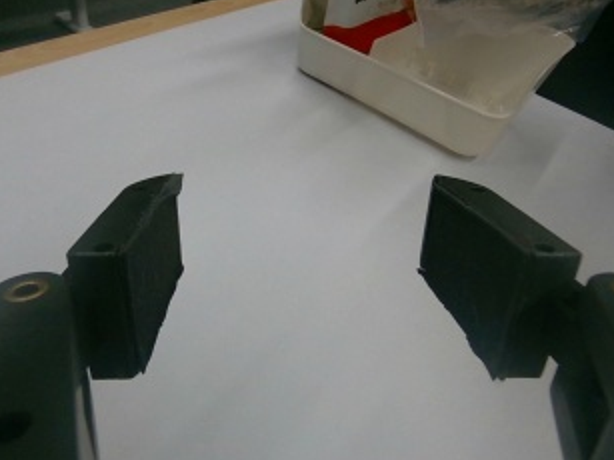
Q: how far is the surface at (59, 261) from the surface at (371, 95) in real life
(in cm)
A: 31 centimeters.
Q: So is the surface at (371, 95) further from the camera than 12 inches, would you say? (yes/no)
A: Yes.
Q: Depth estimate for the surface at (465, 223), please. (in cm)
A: 9 centimeters.
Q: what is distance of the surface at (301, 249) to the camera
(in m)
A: 0.30 meters.
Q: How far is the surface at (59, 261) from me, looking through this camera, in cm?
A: 24 centimeters.
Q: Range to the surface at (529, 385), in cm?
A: 26 centimeters.
